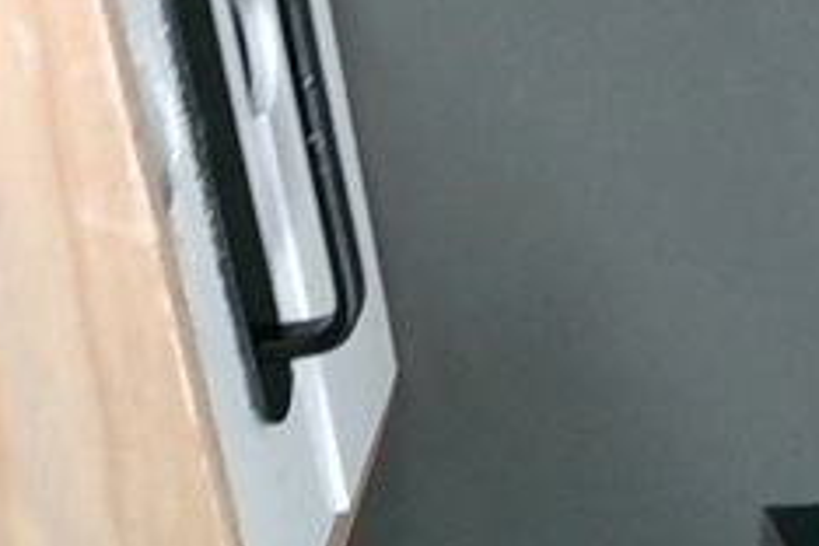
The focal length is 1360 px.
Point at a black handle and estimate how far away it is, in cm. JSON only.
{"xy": [278, 341], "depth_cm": 38.8}
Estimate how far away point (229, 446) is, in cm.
36.2
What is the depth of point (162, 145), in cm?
34.1
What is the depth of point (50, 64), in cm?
31.8
